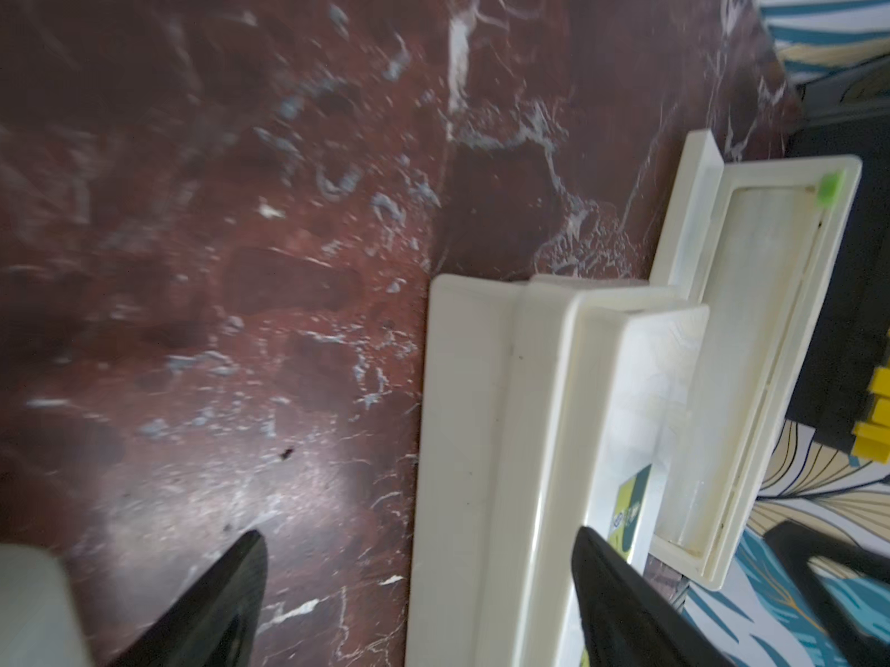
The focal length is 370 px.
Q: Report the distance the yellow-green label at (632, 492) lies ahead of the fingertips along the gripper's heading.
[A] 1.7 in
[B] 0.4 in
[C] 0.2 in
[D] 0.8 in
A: A
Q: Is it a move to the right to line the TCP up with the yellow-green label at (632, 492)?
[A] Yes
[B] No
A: A
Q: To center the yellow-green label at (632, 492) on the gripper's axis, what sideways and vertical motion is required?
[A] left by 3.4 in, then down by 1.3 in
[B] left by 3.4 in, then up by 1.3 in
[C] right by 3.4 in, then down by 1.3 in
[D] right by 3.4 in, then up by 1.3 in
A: C
